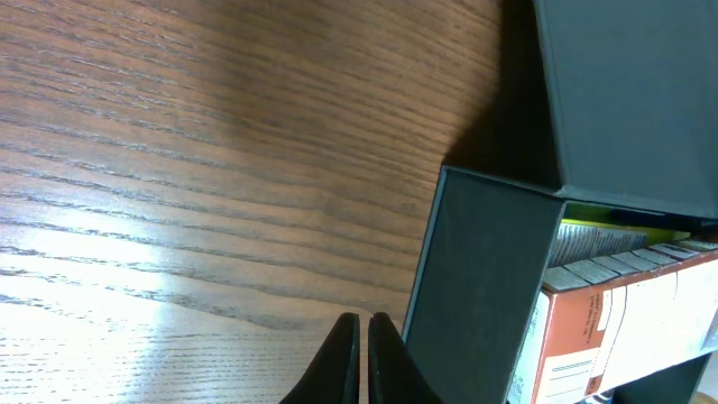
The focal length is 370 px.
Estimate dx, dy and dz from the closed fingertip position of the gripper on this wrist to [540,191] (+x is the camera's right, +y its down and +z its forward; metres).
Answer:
(0.076, -0.038, 0.057)

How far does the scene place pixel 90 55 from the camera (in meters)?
0.138

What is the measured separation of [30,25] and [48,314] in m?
0.115

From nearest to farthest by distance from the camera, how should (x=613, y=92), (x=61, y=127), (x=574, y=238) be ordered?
(x=61, y=127)
(x=613, y=92)
(x=574, y=238)

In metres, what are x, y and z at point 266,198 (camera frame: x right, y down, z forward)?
(-0.047, -0.002, 0.179)

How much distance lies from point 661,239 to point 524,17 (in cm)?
15.1

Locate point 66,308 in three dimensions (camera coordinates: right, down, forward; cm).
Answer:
(-12.8, 4.6, 15.6)

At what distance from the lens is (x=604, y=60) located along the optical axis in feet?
0.544

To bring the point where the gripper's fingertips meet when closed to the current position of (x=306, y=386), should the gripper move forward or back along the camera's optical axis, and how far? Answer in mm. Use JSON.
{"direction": "back", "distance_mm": 37}

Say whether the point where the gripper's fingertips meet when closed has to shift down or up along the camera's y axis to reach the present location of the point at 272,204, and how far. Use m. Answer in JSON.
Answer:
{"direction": "up", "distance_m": 0.033}

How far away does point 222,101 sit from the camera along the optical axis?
0.525ft

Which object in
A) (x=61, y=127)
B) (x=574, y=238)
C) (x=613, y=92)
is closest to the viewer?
(x=61, y=127)

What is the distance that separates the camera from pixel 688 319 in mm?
190

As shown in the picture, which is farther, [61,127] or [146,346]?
[146,346]

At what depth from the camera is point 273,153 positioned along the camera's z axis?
17.5 cm

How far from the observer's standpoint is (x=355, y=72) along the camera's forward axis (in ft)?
0.592

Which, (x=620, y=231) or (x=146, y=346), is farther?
(x=620, y=231)

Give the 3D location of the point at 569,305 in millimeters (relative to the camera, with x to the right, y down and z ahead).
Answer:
(88, 44, 153)

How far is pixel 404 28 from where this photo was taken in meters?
0.185

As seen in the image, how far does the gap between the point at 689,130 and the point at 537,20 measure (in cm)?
10.9

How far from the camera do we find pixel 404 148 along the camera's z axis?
202mm

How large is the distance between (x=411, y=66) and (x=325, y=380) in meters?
0.169

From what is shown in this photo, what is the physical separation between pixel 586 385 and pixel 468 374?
56 millimetres

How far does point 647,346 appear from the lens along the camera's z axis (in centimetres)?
18.1

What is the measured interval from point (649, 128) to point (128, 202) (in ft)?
0.789

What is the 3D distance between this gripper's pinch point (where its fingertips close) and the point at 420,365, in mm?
143

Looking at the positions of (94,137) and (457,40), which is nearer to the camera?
(94,137)
